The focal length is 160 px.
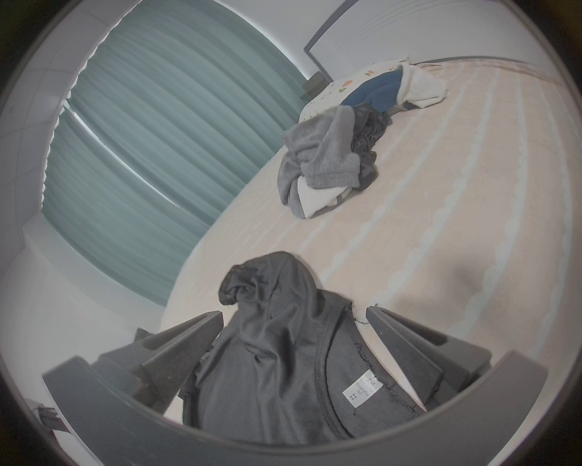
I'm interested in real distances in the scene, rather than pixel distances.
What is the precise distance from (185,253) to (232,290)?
1.680 m

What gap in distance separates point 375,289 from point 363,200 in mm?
140

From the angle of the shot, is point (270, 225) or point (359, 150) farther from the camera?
point (270, 225)

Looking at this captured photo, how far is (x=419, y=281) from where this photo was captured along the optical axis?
0.120 m

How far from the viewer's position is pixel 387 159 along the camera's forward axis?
240mm

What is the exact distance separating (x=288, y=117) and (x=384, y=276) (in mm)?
1536

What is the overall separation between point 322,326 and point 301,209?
20.6 centimetres

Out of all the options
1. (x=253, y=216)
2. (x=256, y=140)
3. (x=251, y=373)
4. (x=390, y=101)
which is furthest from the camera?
(x=256, y=140)

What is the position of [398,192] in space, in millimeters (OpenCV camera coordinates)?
(151, -57, 190)

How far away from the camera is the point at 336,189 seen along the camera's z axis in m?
0.236

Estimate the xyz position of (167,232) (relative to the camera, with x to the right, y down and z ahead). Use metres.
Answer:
(-1.309, -0.009, 1.406)

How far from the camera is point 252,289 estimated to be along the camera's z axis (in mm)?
278

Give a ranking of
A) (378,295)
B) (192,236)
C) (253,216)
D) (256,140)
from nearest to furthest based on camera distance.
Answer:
(378,295), (253,216), (256,140), (192,236)

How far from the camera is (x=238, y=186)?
141.0 cm

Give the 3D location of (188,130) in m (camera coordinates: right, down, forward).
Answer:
(-0.870, -0.874, 1.040)

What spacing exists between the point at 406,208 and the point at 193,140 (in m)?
1.556

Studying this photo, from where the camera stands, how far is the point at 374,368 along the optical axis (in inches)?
4.01

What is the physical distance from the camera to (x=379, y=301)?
0.454 ft

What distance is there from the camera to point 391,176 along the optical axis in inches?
8.39

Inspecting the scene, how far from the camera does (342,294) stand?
0.171 meters

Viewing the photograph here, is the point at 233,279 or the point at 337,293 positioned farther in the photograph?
the point at 233,279

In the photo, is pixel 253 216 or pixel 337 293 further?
pixel 253 216

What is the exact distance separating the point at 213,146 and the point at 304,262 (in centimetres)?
140.8
